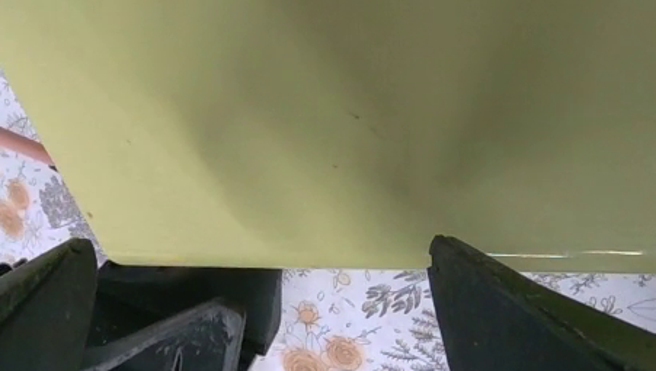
1. what depth is the spot at (205, 157) at
Roughly is fine.
about 19 cm
2. How far apart are the spot at (410, 277) and the spot at (272, 95) in real space, point to point? Roughly is fine.
about 26 cm
3. For the spot at (410, 277) and the spot at (284, 21), which is farther from the camera?
the spot at (410, 277)
4. is the spot at (272, 95) further away than 8 cm from cam
yes
5. Could you work out the distance between the spot at (205, 157) and the spot at (284, 21)? Roughly is fine.
about 5 cm
6. Let me know the depth of the spot at (281, 26). Roughly is fine.
about 15 cm
7. distance camera the spot at (230, 259)
Roughly is fine.
about 21 cm
